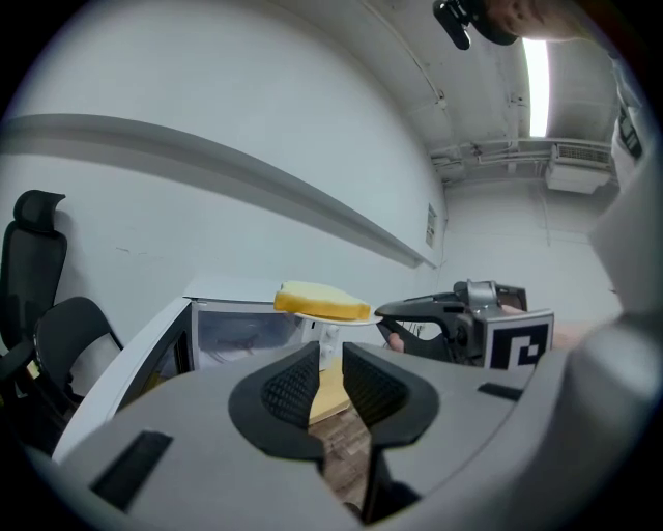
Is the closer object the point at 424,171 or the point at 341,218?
the point at 341,218

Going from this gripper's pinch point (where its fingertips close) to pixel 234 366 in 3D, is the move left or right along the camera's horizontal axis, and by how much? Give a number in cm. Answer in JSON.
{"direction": "left", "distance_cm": 5.9}

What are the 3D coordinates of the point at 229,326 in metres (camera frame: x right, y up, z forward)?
(-0.398, -0.238, 0.528)

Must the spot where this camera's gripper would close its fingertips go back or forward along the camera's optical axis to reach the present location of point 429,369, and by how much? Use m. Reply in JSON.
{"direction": "back", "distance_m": 0.048}

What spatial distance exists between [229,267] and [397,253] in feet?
5.38

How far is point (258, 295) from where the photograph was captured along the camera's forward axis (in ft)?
1.31

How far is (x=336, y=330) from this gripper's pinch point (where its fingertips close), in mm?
386

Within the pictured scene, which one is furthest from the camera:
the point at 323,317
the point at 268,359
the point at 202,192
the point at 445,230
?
the point at 445,230

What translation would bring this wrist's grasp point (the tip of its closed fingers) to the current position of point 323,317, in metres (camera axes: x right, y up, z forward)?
(-0.016, -0.003, 0.053)

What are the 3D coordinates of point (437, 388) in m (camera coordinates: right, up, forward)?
(0.044, -0.050, 0.047)

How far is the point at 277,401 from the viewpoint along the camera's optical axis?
0.06 metres

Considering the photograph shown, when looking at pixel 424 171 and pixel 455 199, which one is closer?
pixel 424 171

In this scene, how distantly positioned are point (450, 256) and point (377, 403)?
3.16 metres

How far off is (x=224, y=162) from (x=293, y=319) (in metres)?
0.79

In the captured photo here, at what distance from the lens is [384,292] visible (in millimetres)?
1625

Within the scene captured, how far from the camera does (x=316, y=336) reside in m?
0.47

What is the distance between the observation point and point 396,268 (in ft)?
5.70

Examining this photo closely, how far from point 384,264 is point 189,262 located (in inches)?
61.47

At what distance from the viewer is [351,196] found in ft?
3.12

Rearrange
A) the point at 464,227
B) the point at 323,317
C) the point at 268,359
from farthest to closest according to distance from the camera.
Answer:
the point at 464,227, the point at 323,317, the point at 268,359

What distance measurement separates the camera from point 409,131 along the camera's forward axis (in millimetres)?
1530

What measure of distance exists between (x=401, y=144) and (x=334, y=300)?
1.98m

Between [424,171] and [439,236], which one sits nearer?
[424,171]

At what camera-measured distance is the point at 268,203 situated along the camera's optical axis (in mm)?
784

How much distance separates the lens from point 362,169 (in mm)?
1002

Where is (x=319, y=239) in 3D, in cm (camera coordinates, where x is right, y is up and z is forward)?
(-7.8, 17.4, 102.3)

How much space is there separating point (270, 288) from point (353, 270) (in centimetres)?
85.8
